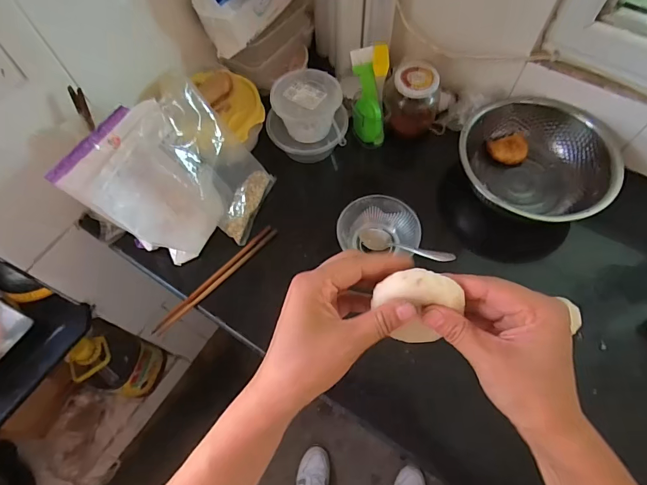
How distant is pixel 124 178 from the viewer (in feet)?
1.66

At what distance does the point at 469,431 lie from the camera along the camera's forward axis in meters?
0.50

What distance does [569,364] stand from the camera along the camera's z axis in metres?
0.25

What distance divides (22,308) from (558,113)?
3.315 ft

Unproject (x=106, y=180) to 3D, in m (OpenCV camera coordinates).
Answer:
(-0.266, -0.076, 0.485)

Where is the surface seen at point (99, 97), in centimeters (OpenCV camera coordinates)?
(-33.9, -21.9, 60.0)

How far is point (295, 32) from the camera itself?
700 mm

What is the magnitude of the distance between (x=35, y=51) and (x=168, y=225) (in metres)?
0.26

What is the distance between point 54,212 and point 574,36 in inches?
32.77

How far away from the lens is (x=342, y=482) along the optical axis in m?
1.19

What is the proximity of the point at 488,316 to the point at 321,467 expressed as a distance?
3.461ft

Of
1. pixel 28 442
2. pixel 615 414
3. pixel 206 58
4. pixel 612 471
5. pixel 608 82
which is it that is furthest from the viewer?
pixel 28 442

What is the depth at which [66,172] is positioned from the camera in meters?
0.47

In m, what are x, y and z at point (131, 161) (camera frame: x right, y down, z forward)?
(-0.247, -0.105, 0.509)

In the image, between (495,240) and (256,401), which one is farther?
(495,240)

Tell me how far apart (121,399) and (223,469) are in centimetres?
110.5

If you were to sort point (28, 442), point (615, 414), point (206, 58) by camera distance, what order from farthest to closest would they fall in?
point (28, 442), point (206, 58), point (615, 414)

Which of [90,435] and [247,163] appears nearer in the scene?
[247,163]

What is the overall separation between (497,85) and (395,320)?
598 mm

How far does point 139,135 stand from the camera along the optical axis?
0.51 m

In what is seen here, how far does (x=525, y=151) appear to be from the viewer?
2.233 feet

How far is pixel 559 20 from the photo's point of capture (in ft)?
1.92

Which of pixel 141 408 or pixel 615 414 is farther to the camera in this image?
pixel 141 408
